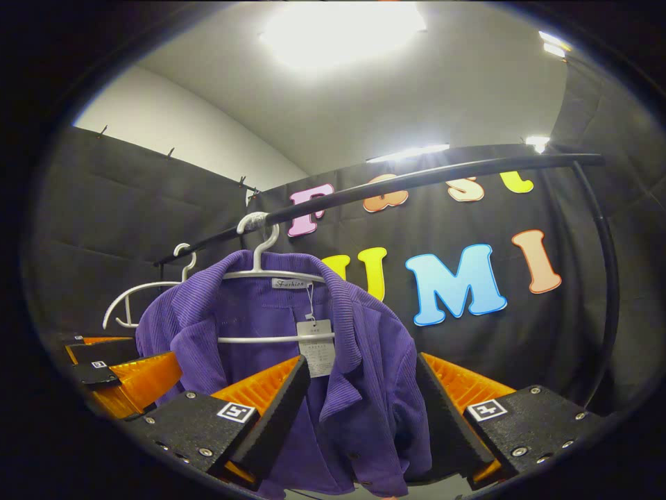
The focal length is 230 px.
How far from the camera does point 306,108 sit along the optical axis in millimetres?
1794

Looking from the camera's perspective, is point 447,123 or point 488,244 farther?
point 447,123

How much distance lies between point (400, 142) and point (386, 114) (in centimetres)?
54.6

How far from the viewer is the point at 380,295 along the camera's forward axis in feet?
2.805

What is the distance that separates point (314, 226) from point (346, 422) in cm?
101.2

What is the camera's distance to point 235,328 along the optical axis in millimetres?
264

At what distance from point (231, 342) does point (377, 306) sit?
0.677 ft

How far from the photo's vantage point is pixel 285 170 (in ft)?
8.748

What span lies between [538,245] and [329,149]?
2504 mm

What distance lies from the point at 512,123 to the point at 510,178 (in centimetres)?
183.1

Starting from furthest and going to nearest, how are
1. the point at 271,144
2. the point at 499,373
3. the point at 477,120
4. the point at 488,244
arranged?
the point at 271,144, the point at 477,120, the point at 488,244, the point at 499,373

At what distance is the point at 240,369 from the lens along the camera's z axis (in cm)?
24.6

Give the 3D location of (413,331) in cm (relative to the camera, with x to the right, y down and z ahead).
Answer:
(28.3, 33.3, 71.0)

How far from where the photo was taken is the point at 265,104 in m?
1.683

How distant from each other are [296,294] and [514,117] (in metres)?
2.871

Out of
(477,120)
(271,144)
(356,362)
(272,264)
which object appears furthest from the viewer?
(271,144)

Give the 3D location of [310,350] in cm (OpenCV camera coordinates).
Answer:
(-3.4, 15.2, 27.1)

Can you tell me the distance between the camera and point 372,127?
2.086 meters

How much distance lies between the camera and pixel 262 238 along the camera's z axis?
118.8 cm

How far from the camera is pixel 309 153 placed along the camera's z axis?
8.483 feet

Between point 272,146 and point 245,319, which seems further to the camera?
point 272,146

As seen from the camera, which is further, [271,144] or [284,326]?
[271,144]

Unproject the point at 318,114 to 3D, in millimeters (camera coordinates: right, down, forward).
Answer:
(-201, -1570, 1898)
